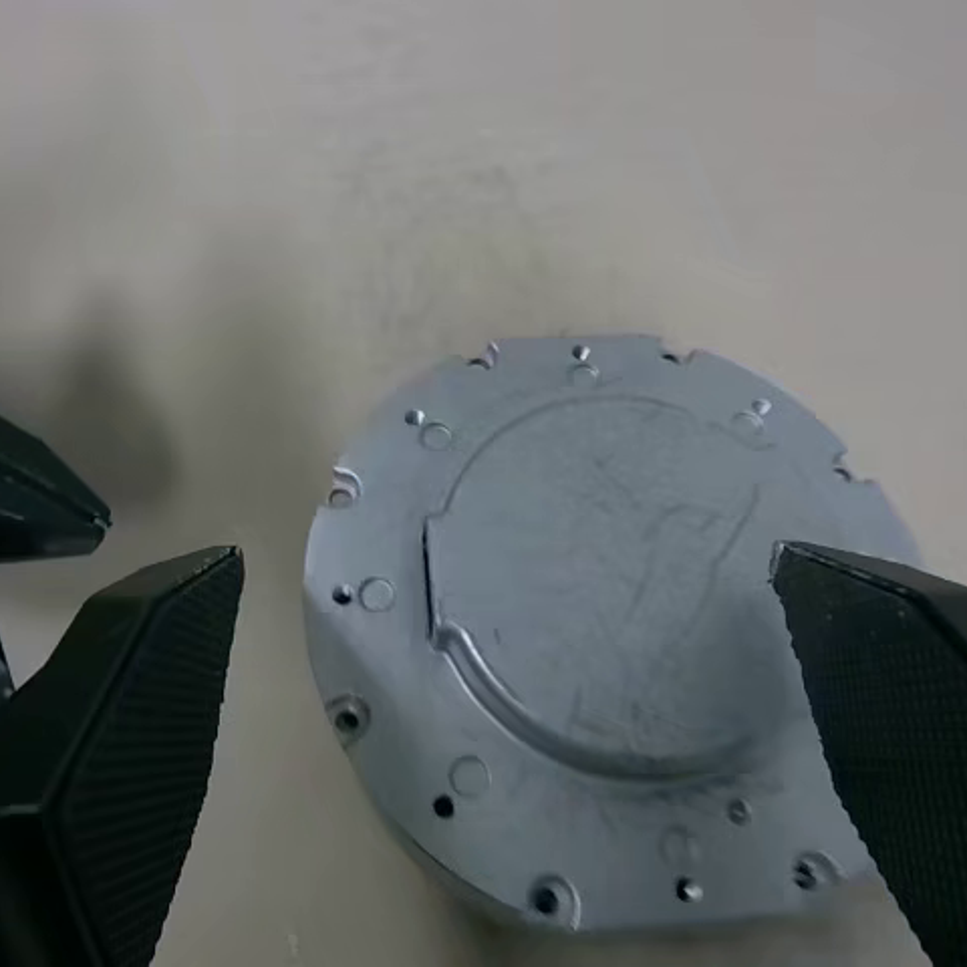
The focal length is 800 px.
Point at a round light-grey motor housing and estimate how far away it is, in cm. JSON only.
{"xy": [557, 669], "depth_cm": 10.0}
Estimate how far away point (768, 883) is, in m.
0.099
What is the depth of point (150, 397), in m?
0.196
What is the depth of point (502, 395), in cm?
12.8
